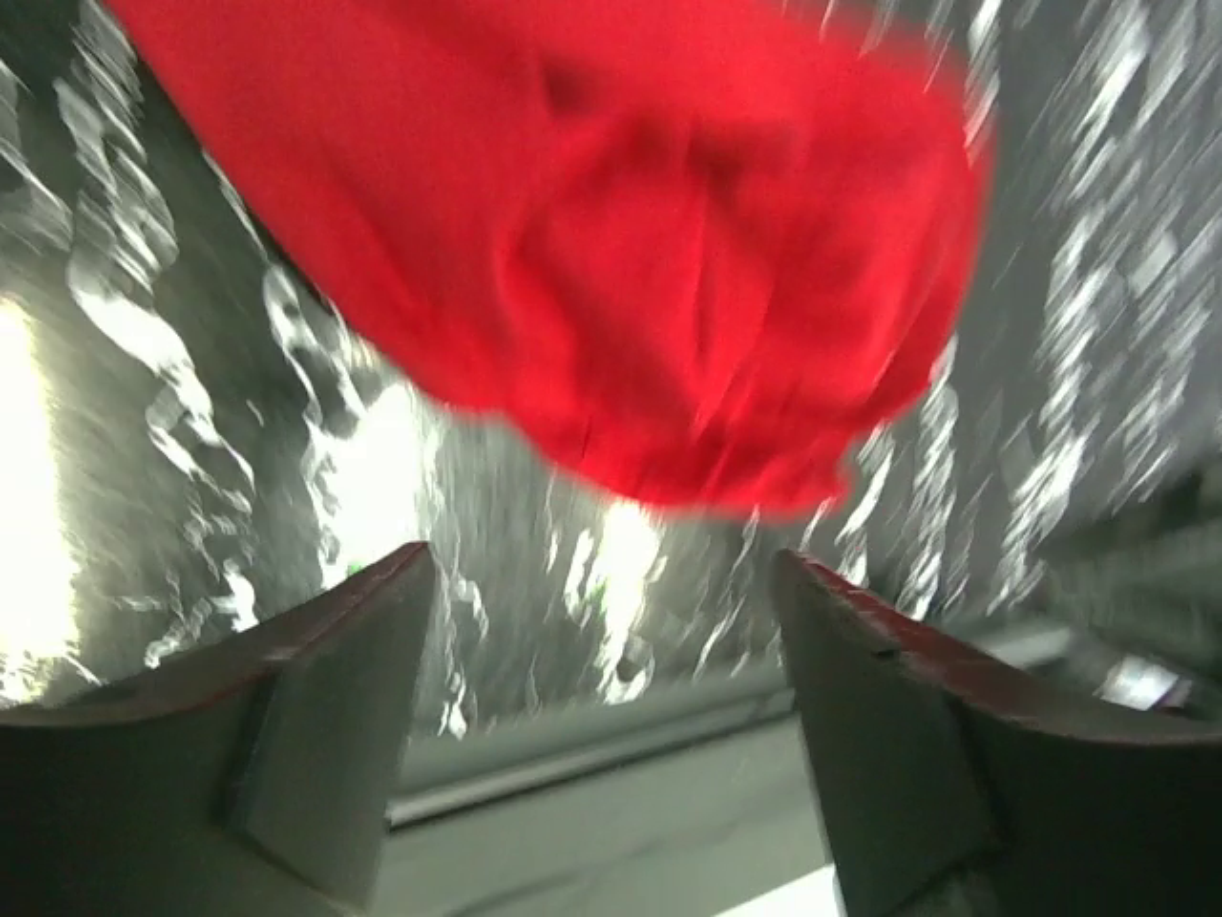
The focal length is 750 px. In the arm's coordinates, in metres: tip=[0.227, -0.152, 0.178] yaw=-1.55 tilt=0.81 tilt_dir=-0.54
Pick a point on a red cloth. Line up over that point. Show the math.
Red cloth: at (669, 234)
Spot straight below the gripper: (398, 435)
Gap right in the picture ~ 0.087 m
Gap up in the picture ~ 0.077 m
Picture right, in the arm's axes = (cos(yaw), sin(yaw)) = (cos(-1.55), sin(-1.55)) = (0.021, -1.000)
Picture up, in the arm's axes = (-sin(yaw), cos(yaw)) = (1.000, 0.021)
Move = gap right * picture right + gap up * picture up = 0.087 * (0.021, -1.000) + 0.077 * (1.000, 0.021) = (0.079, -0.085) m
Goal = tip + move = (0.227, -0.152) + (0.079, -0.085) = (0.306, -0.237) m
Distance to move = sqrt(0.079**2 + (-0.085)**2) = 0.116 m
Lined up already (within 0.02 m)? 0.116 >= 0.02, so no
